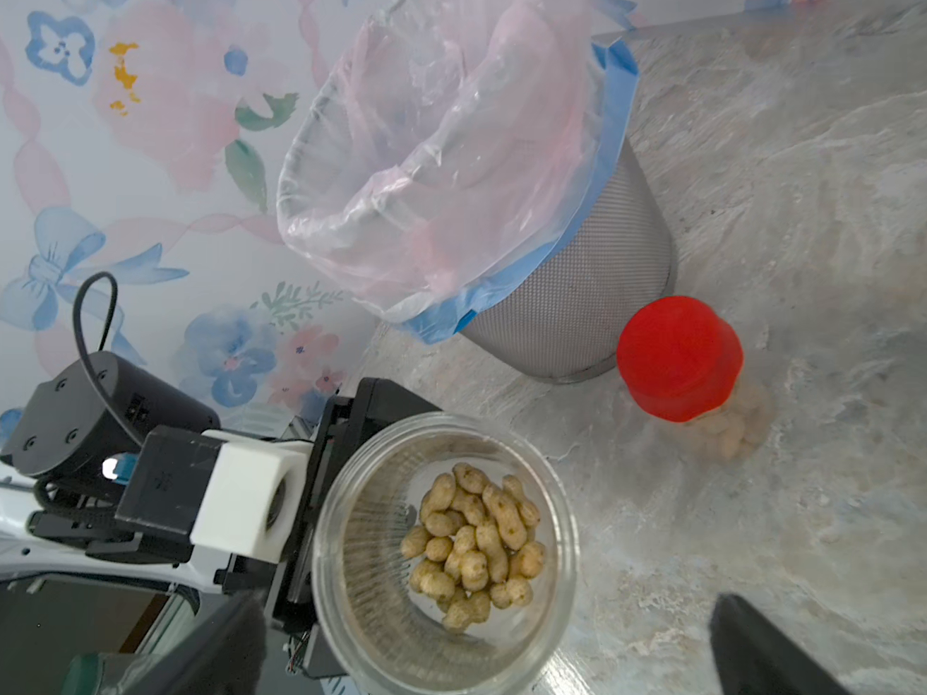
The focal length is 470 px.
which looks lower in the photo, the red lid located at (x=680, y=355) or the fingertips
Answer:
The fingertips.
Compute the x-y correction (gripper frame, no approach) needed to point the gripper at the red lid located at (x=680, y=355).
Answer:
110 millimeters to the right; 43 millimeters down.
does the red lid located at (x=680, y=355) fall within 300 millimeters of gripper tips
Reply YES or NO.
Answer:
YES.
